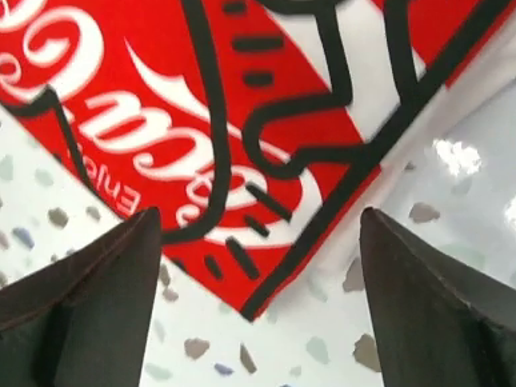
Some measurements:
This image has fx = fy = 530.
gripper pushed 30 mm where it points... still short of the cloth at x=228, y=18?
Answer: Yes
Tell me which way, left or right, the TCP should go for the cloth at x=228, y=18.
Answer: left
